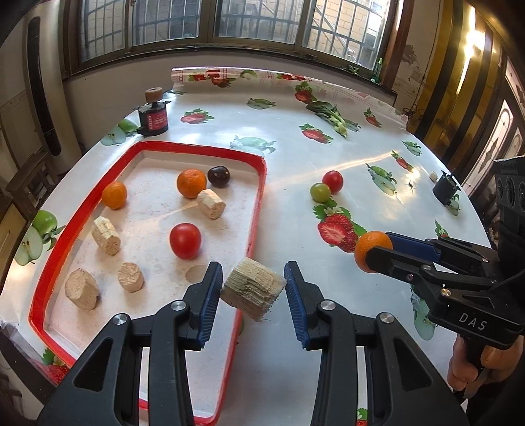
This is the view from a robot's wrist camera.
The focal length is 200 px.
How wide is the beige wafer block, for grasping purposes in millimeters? 30 millimetres
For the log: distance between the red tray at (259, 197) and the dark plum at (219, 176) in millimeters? 57 millimetres
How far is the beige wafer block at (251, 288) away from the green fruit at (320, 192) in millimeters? 189 millimetres
